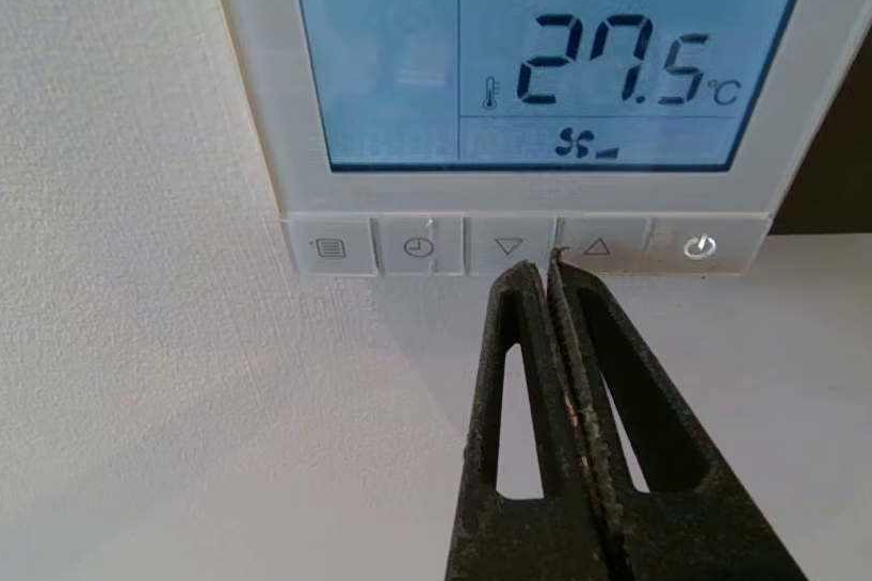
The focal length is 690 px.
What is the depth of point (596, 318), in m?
0.113
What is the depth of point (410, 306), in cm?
16.7
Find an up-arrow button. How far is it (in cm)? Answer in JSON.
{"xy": [597, 246], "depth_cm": 11.9}
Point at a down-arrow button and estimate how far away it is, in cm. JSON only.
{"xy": [509, 246], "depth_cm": 11.9}
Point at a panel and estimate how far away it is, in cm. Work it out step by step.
Location: (263, 87)
Endpoints: (249, 101), (832, 101)
Size in pixels = 832 - 249 = 583 px
Physical size ≈ 8.2 cm
Distance = focal length * physical size / size in pixels = 690 * 8.2 / 583 = 9.7 cm
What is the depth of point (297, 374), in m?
0.191
